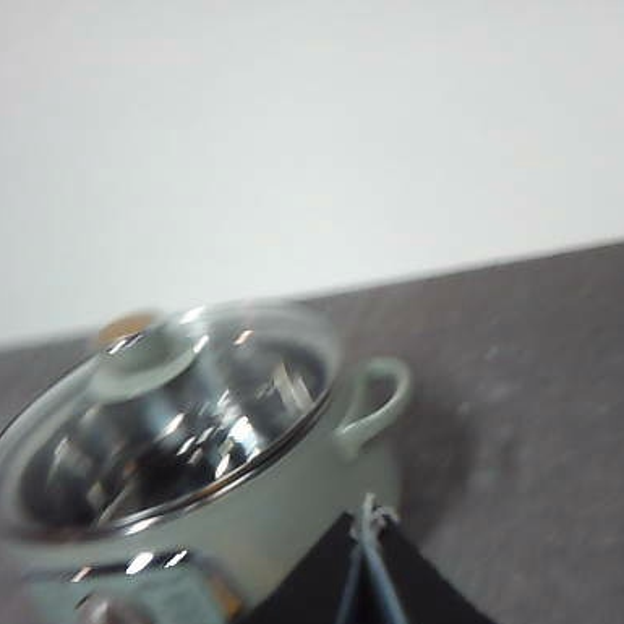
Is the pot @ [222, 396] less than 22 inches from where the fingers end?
Yes
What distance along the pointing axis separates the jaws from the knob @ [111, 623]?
7.6 inches
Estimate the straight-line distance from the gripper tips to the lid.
17.1 inches
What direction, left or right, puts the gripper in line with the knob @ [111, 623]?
Left
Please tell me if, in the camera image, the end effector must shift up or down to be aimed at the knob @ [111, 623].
Down
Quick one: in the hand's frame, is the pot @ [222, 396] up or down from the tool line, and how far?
Down 5.1 inches
